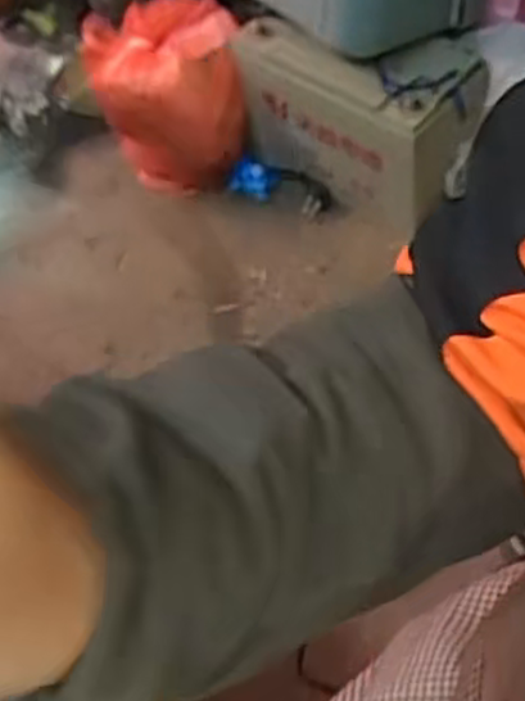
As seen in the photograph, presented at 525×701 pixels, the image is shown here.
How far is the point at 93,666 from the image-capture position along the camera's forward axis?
24.4cm

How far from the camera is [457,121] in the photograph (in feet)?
4.903

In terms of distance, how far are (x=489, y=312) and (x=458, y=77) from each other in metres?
1.232

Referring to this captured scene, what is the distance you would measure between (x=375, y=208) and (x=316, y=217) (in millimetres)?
105

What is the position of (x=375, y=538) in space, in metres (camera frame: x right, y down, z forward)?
(0.037, 0.062, 0.322)

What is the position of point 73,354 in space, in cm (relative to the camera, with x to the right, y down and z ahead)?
(-29.0, 1.4, 161.3)

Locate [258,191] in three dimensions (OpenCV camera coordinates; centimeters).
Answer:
(-0.1, -25.0, 170.0)

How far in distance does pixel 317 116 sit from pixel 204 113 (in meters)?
0.190

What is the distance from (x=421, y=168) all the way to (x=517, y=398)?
1256 millimetres

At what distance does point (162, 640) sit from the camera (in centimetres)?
26.0

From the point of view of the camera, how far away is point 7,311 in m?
1.621

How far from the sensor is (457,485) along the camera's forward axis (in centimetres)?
34.4

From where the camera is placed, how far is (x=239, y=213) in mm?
1669

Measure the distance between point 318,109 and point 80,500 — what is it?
53.76 inches

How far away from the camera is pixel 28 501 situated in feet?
0.761

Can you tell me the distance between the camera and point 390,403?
1.116ft

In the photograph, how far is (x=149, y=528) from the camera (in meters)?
0.252

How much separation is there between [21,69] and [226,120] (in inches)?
19.93
